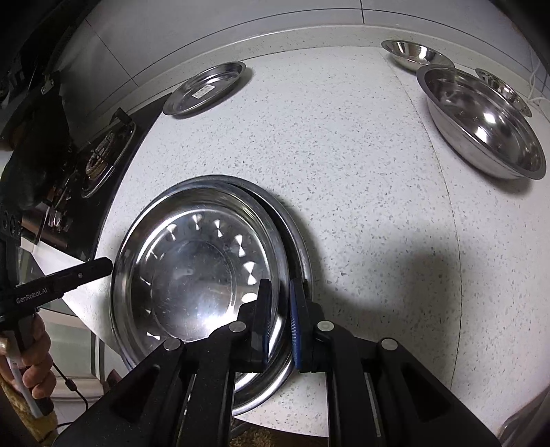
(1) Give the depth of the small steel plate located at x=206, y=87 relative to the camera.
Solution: roughly 32.7 centimetres
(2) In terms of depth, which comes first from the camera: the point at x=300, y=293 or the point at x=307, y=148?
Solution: the point at x=300, y=293
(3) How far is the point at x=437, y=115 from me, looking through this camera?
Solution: roughly 13.7 centimetres
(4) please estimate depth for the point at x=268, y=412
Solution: roughly 11.6 centimetres
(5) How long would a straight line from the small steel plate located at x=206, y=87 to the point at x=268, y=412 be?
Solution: roughly 48.3 centimetres
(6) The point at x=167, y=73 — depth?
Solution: roughly 36.6 centimetres
